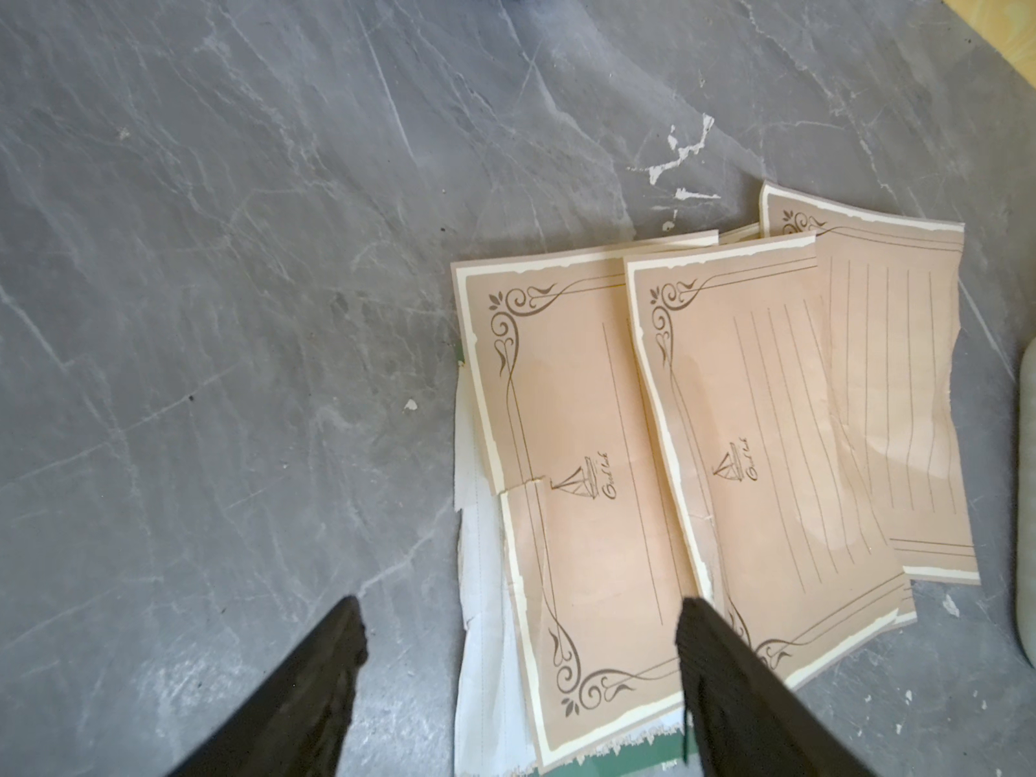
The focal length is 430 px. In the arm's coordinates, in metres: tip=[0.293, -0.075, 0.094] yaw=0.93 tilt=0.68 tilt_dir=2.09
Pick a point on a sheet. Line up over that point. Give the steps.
Sheet: at (794, 557)
Where the gripper would land: (449, 541)
Offset right in the picture ~ 0.157 m
Offset up in the picture ~ -0.013 m
Picture right, in the arm's axes = (cos(yaw), sin(yaw)) = (cos(0.93), sin(0.93)) = (0.598, 0.802)
Picture up, in the arm's axes = (-sin(yaw), cos(yaw)) = (-0.802, 0.598)
Move = offset right * picture right + offset up * picture up = 0.157 * (0.598, 0.802) + (-0.013) * (-0.802, 0.598) = (0.104, 0.118) m
Goal = tip + move = (0.293, -0.075) + (0.104, 0.118) = (0.397, 0.043) m
Length of the move = sqrt(0.104**2 + 0.118**2) = 0.157 m
Lined up before moving (within 0.02 m)? 0.157 >= 0.02, so no
